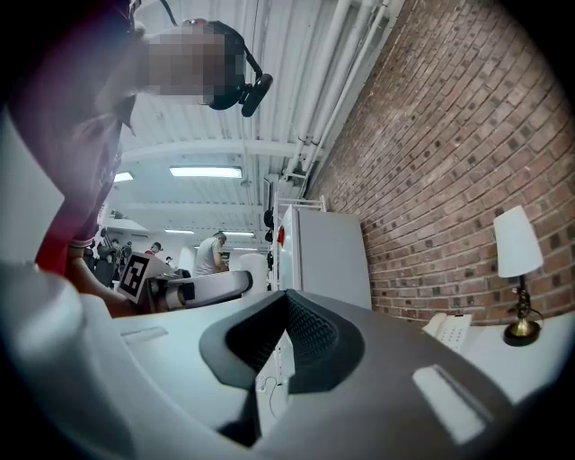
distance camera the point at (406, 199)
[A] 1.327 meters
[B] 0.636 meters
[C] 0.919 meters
[B] 0.636 meters
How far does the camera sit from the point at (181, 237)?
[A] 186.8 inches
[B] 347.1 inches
[A] 186.8 inches
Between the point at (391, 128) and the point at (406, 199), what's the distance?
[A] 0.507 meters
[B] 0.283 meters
[A] 0.507 meters
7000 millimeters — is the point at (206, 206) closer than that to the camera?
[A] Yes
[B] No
[A] Yes
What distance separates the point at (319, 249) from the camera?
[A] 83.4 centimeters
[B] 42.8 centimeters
[A] 83.4 centimeters
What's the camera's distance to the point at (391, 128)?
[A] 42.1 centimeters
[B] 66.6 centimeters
[B] 66.6 centimeters
